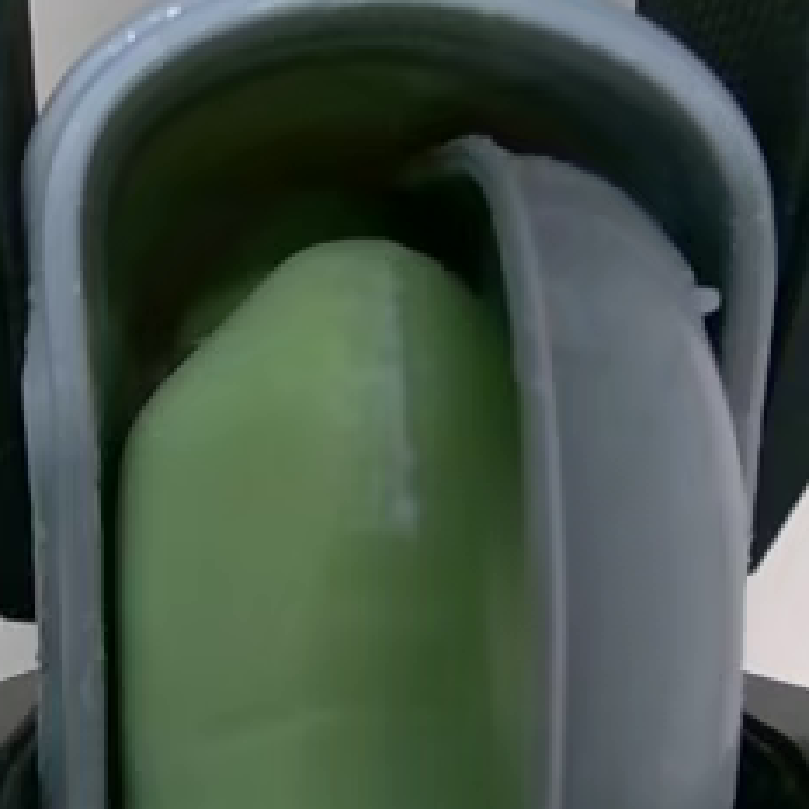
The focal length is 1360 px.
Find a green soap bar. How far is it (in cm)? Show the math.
Location: (324, 567)
Edge pixels: (119, 675), (522, 675)
Size in the image = 522 − 119 = 403 px
Actual size ≈ 2.0 cm
Depth = focal length × actual size / size in the image = 1360 × 2.0 / 403 = 6.7 cm
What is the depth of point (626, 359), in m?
0.064
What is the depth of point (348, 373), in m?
0.064
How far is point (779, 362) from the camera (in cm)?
7.3
